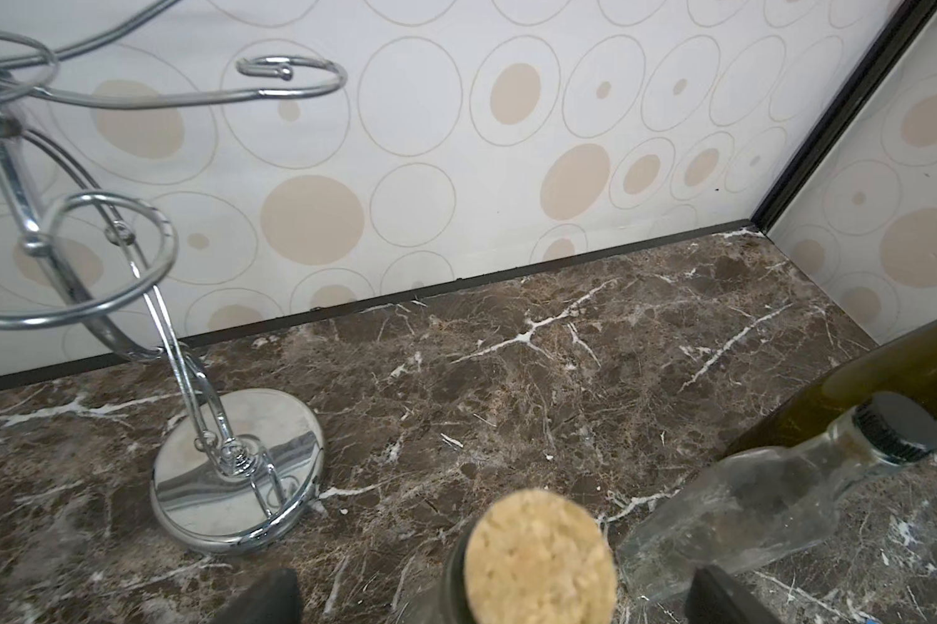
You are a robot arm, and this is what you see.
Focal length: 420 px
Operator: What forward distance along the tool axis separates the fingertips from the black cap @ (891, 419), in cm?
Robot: Approximately 8.4cm
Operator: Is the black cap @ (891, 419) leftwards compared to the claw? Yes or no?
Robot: No
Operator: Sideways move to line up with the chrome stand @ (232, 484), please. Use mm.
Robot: 227mm left
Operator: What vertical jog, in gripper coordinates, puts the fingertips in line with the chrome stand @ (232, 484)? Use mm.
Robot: 175mm down
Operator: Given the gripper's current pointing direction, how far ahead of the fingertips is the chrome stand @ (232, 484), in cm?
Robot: Approximately 21.6cm
